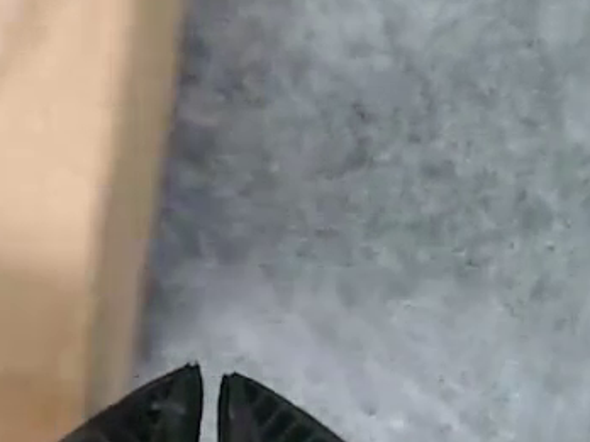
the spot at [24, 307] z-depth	15.4 cm
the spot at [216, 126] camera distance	14.9 cm
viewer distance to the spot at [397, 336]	15.4 cm
